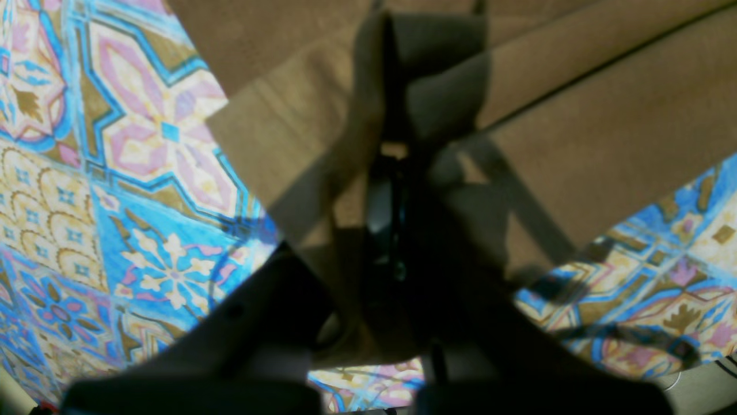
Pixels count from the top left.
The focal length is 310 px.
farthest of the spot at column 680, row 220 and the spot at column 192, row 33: spot at column 680, row 220
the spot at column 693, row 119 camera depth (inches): 3.6
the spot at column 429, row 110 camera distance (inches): 3.9
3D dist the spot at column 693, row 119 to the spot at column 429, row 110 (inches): 3.1
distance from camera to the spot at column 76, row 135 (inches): 5.8
